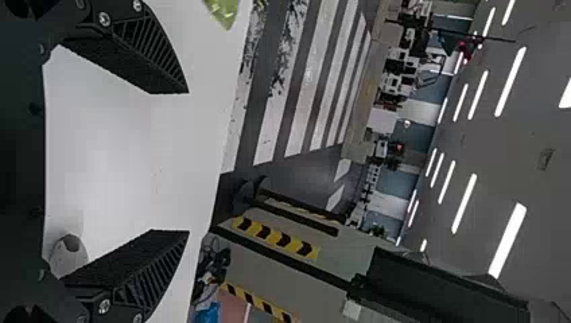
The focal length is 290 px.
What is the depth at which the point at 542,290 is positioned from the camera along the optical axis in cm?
263.2

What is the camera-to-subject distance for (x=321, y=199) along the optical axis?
614.5 cm

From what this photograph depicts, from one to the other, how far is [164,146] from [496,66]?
8.053 metres

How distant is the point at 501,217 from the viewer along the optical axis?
389.5 centimetres

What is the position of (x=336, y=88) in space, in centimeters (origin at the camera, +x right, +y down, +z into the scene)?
(71.0, -111.9, 453.0)

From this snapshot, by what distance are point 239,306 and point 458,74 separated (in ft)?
41.214

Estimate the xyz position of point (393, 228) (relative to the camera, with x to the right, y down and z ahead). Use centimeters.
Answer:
(495.9, 325.0, 1394.9)

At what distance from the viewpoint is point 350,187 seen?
10.855m

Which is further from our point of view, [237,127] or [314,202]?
[314,202]

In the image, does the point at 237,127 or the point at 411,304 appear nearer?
the point at 411,304

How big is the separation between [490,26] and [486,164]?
5617mm

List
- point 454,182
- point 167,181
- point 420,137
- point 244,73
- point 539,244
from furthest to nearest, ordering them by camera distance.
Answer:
1. point 420,137
2. point 454,182
3. point 539,244
4. point 244,73
5. point 167,181

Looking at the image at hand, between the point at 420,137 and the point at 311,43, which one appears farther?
the point at 420,137

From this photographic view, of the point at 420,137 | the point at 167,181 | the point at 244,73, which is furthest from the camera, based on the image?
the point at 420,137

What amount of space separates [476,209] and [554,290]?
2.692 metres

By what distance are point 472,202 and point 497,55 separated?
3835 mm

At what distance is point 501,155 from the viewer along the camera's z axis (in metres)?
4.593

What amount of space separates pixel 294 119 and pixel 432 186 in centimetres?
823.9

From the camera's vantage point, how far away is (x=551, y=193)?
116.10 inches

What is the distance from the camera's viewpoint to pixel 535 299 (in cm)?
242.5

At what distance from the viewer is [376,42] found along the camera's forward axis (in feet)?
20.688

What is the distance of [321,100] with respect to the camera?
396.2cm

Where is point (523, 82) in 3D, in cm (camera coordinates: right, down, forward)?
(375.0, -125.0, 466.3)
